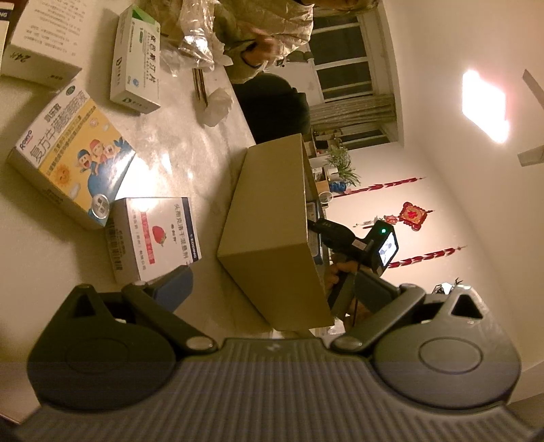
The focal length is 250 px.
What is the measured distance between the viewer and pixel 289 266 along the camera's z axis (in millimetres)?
298

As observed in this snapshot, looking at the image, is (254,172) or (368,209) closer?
(254,172)

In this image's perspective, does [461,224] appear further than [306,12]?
Yes

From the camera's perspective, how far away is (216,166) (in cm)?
35.2

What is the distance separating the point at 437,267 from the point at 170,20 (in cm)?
282.7

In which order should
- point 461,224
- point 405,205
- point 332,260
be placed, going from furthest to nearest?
1. point 405,205
2. point 461,224
3. point 332,260

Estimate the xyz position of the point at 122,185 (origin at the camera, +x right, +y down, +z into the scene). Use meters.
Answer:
(-0.118, -0.019, 0.171)

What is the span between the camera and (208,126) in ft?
1.132

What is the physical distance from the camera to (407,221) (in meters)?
2.797

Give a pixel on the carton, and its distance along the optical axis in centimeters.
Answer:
(269, 221), 31.1 centimeters

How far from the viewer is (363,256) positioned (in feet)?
1.262

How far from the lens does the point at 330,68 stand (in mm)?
4139

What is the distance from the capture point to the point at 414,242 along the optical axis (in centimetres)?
254.3

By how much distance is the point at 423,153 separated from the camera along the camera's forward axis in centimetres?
351.6

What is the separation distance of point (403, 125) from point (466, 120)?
154.8cm

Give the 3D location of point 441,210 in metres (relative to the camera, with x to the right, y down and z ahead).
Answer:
(2.090, -0.002, 2.677)

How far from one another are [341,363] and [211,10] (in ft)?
1.615

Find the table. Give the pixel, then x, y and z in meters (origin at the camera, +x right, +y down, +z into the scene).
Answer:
(190, 150), at (-0.101, -0.073, 0.290)

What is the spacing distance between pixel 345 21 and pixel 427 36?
73.29 inches
